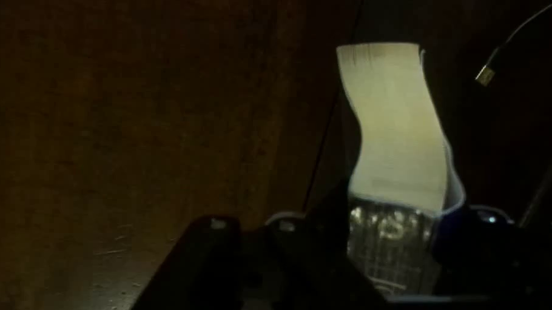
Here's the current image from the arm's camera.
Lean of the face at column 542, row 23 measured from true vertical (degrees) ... 90
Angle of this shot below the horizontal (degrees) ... 61
